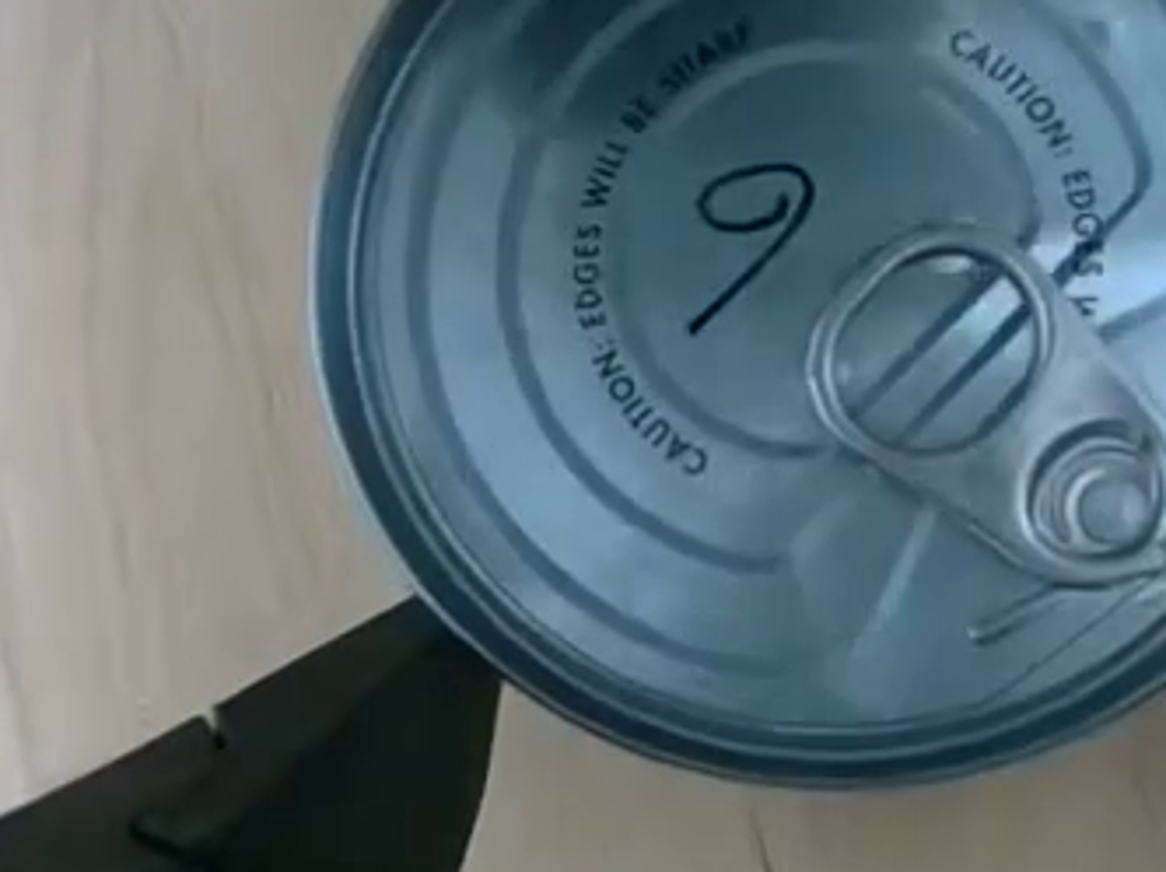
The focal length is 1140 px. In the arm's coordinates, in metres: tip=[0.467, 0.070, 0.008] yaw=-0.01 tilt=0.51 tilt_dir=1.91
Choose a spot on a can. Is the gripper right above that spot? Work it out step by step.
Can: pixel (852, 257)
Going straight down, the gripper lands at: (849, 618)
Offset right in the picture ≈ 0.003 m
Offset up in the picture ≈ 0.027 m
Picture right, in the arm's axes = (cos(yaw), sin(yaw)) = (cos(-0.01), sin(-0.01)) = (1.000, -0.010)
Picture up, in the arm's axes = (-sin(yaw), cos(yaw)) = (0.010, 1.000)
Move = offset right · picture right + offset up · picture up = 0.003 · (1.000, -0.010) + 0.027 · (0.010, 1.000) = (0.003, 0.027) m
New position = tip + move = (0.467, 0.070) + (0.003, 0.027) = (0.470, 0.097) m
Distance to move = √(0.003² + 0.027²) = 0.027 m
Lined up (within 0.02 m)? 0.027 ≥ 0.02, so no
